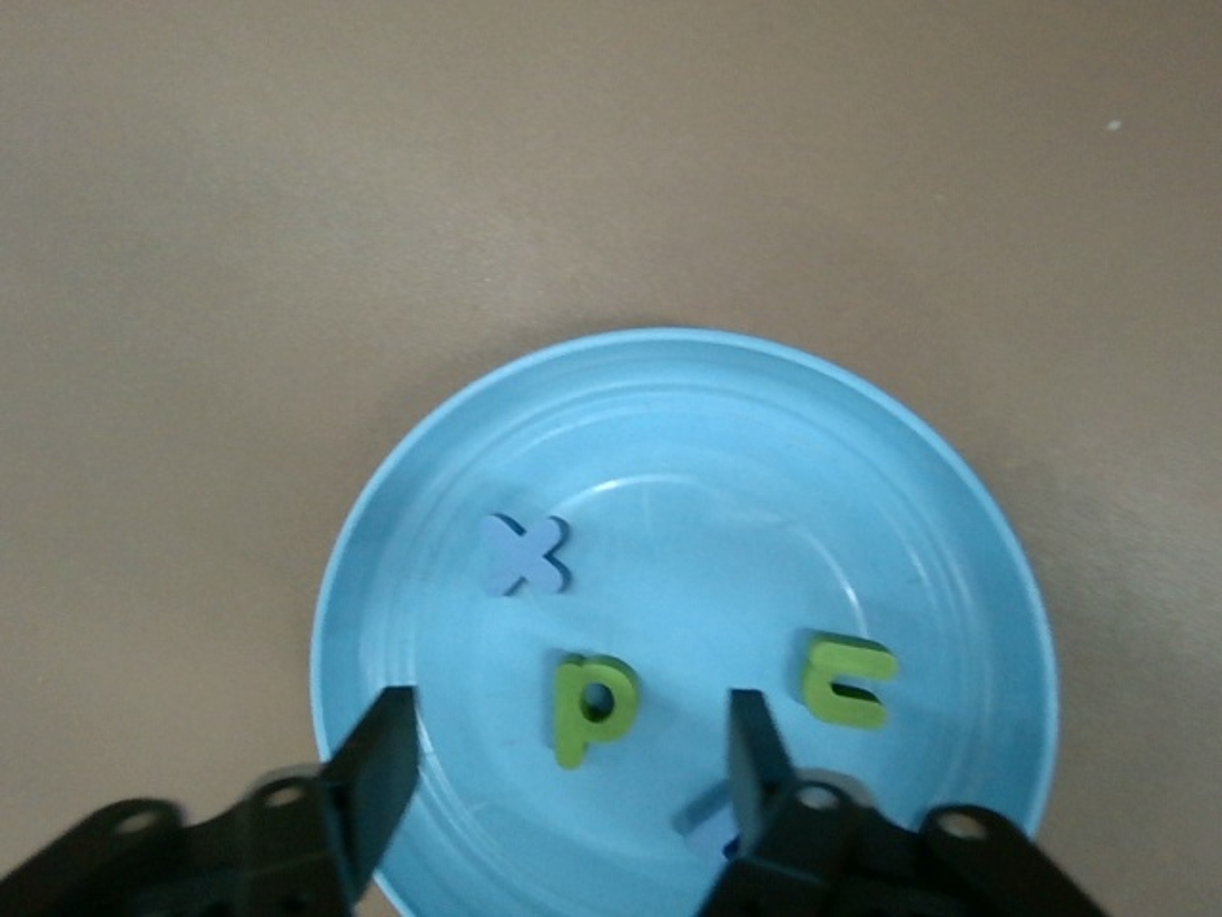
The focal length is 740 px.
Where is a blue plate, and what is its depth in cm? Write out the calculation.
Pixel: (753, 501)
Endpoints: (313, 702), (1012, 535)
Size in the image = √((1012 - 313)² + (702 - 535)²) = 719 px
Real size ≈ 19.2 cm
Depth = focal length · real size / size in the image = 740 · 19.2 / 719 = 19.8 cm
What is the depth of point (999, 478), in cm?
20.7
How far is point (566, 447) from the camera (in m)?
0.212
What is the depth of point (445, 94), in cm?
21.6
